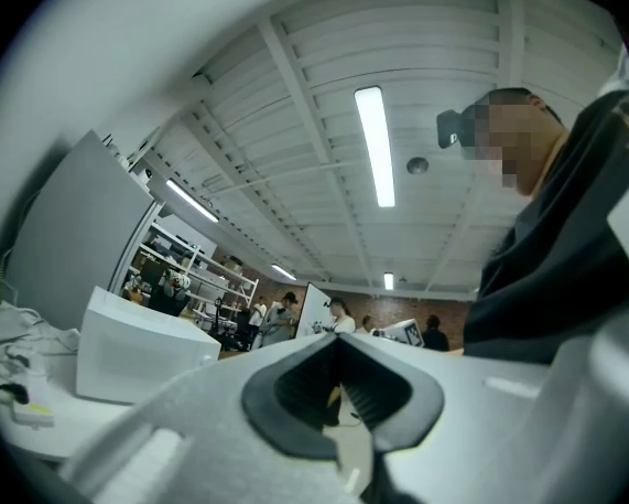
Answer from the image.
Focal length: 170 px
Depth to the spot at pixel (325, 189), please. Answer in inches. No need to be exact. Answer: Approximately 86 in.
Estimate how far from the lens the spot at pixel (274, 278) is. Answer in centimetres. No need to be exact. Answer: 482 cm.
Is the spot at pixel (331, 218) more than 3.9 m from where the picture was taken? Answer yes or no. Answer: No
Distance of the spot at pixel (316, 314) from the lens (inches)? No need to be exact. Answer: Close to 89 in.
